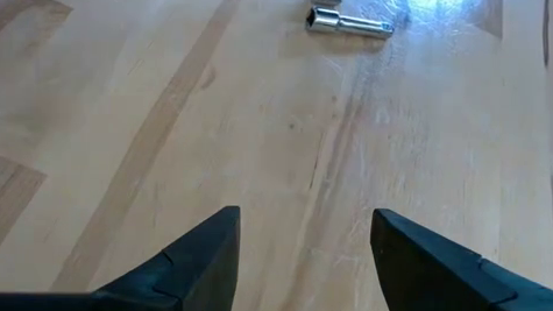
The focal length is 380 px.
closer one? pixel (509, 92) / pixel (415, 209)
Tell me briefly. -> pixel (415, 209)
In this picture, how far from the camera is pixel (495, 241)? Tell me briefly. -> It's 9.8 inches away.
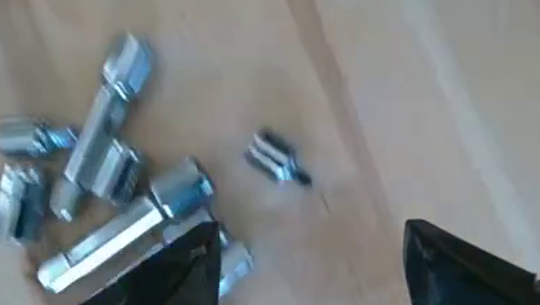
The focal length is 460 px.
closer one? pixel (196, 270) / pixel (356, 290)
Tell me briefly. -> pixel (196, 270)
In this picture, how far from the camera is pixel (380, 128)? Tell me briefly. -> It's 7.1 inches away.
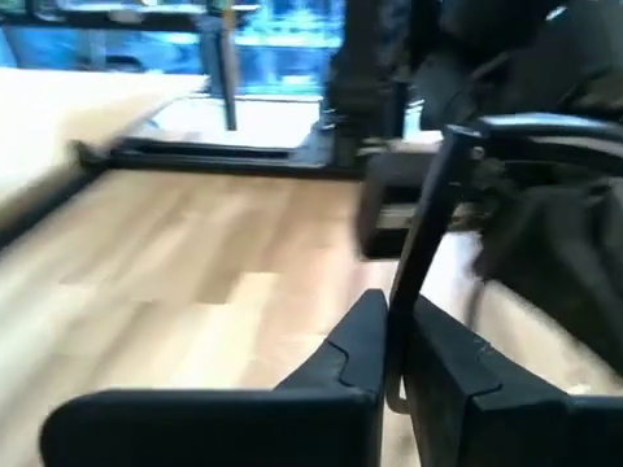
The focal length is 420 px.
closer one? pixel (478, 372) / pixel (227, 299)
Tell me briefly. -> pixel (478, 372)
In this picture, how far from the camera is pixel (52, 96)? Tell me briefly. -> It's 41.9 inches away.
